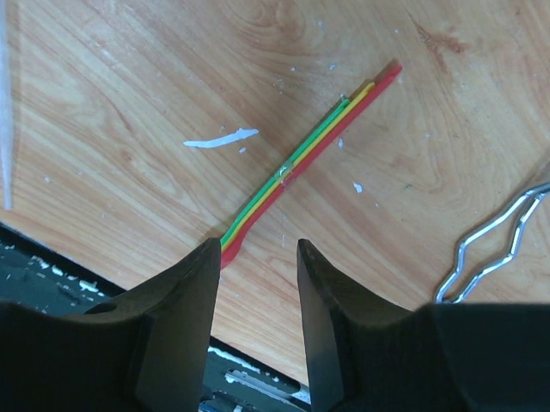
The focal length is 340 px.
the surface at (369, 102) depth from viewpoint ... 6 in
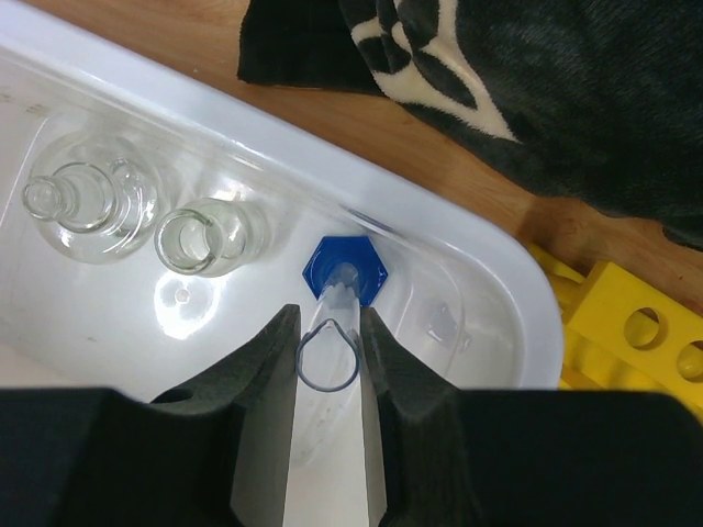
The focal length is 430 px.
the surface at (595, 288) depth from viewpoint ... 8 in
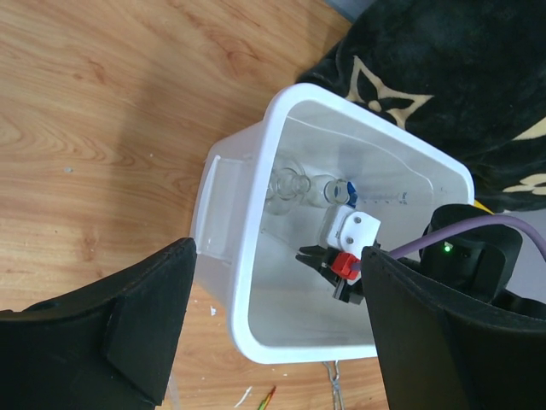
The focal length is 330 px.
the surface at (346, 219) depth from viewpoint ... 12 in
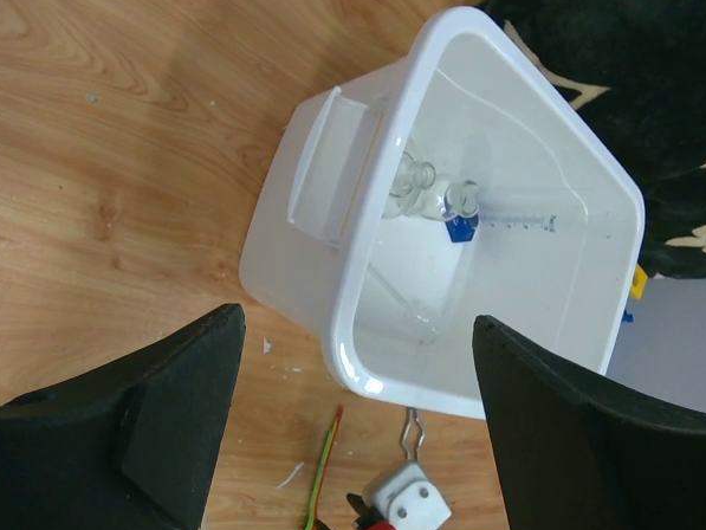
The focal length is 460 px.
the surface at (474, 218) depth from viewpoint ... 21 in
